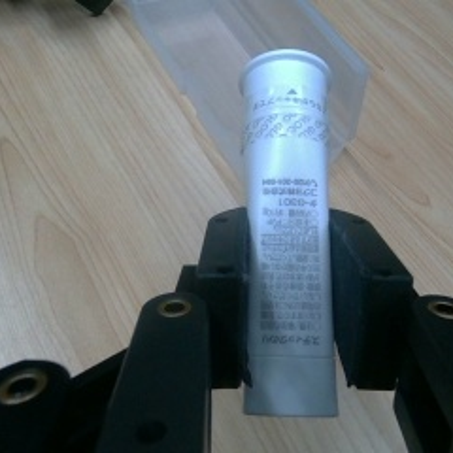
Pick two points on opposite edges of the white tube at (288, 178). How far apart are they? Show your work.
True size ≈ 9.4 cm
Opposite edges: (288, 49), (290, 416)
Size in the image = sqrt((290 - 288)^2 + (416 - 49)^2) = 367 px
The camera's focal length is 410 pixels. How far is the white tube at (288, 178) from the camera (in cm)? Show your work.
Distance = focal length * true size / size in the image = 410 * 9.4 / 367 = 10.5 cm
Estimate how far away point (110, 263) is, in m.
0.22
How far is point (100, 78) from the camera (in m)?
0.28
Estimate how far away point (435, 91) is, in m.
0.34
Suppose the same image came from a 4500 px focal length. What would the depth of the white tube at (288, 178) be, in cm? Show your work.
Distance = focal length * true size / size in the image = 4500 * 9.4 / 367 = 115.3 cm
